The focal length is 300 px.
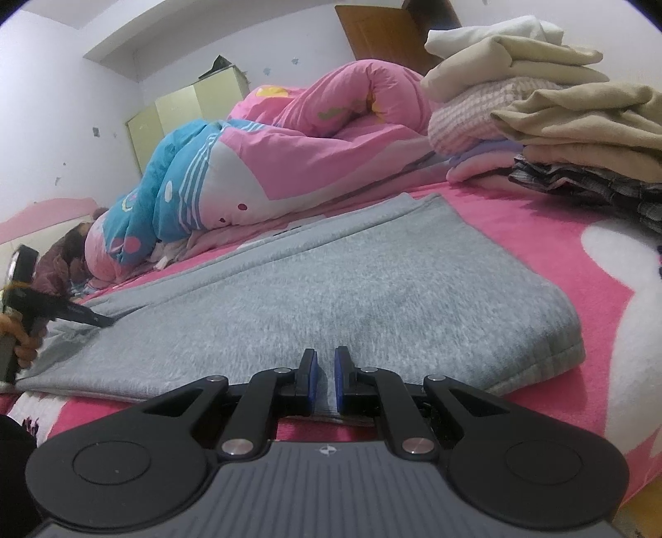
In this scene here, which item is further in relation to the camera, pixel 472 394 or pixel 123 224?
pixel 123 224

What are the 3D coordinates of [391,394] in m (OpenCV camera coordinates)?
(0.018, 0.031, 0.081)

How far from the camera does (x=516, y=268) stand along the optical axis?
0.136 meters

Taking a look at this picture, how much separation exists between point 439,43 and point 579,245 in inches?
14.24

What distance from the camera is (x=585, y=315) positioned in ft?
0.375

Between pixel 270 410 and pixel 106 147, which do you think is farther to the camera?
pixel 106 147

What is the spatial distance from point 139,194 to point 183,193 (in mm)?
268

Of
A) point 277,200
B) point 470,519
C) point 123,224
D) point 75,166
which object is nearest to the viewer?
point 470,519

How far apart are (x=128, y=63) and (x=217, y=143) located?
10.056 ft

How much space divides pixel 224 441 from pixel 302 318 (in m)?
0.120

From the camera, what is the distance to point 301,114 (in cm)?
63.3

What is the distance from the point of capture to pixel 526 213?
255mm

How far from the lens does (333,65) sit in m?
2.295

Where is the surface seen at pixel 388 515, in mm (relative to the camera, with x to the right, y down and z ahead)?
(10, 37, 39)

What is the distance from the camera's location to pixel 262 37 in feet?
7.146

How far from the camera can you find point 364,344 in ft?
0.450

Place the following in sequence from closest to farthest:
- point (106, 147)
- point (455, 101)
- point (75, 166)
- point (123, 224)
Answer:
point (455, 101)
point (123, 224)
point (75, 166)
point (106, 147)

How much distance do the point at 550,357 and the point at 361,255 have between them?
16.6 centimetres

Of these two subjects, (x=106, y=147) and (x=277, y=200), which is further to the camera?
(x=106, y=147)

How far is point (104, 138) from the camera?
1758 millimetres

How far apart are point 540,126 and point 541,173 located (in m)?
0.064

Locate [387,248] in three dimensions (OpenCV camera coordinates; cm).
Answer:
(4.5, -2.6, 23.0)

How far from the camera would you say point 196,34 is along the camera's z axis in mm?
2100
